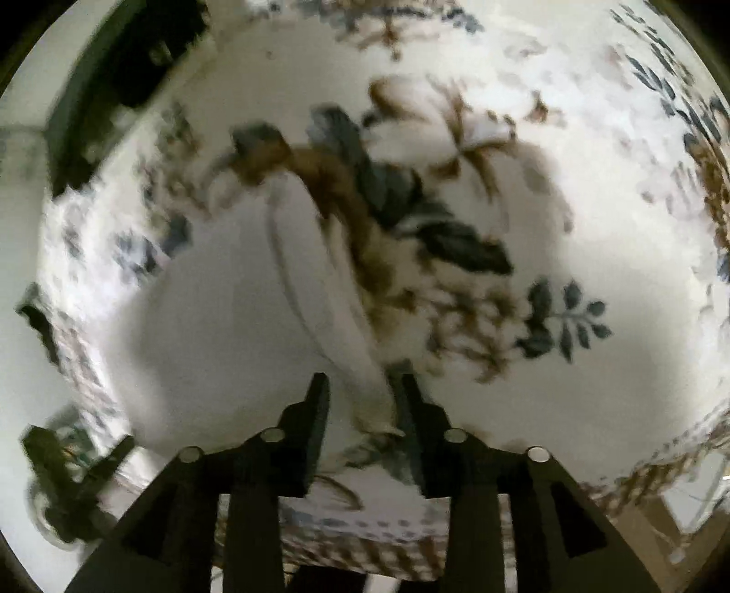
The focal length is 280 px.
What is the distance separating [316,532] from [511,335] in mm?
276

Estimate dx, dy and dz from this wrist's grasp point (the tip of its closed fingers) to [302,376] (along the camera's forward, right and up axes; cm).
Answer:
(6.5, -4.3, -1.2)

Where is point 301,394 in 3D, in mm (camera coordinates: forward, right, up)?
(195, -43, -63)

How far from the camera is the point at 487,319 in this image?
16.7 centimetres

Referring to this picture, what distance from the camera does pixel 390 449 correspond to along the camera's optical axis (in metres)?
0.19

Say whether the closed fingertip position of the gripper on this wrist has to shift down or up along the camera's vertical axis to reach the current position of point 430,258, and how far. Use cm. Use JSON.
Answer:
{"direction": "up", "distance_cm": 6.7}

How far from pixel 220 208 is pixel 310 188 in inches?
3.37

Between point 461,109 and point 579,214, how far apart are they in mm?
109

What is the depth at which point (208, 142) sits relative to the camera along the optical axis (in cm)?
20.3

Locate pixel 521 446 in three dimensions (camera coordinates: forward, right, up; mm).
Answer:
(167, 119, -103)

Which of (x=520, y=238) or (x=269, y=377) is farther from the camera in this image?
(x=269, y=377)

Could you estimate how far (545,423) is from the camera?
6.30 inches

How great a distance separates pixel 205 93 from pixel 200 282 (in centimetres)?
20.6

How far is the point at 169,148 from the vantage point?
0.707 ft

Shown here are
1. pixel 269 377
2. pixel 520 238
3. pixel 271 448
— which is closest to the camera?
pixel 271 448

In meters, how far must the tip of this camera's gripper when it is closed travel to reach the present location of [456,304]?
0.08

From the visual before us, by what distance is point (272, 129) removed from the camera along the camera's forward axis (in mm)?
189

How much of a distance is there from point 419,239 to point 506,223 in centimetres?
5.8

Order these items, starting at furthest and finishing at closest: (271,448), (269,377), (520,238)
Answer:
1. (269,377)
2. (520,238)
3. (271,448)

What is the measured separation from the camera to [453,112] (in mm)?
156

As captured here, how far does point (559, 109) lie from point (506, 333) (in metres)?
0.17

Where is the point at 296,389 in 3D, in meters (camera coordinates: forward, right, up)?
(0.196, -0.047, -0.060)

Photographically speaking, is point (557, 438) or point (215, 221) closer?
point (557, 438)

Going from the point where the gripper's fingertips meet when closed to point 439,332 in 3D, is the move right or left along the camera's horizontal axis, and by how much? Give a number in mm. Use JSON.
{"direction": "right", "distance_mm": 49}

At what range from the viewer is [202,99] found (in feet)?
0.65

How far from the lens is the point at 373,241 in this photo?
0.595ft

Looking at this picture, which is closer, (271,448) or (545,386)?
(271,448)
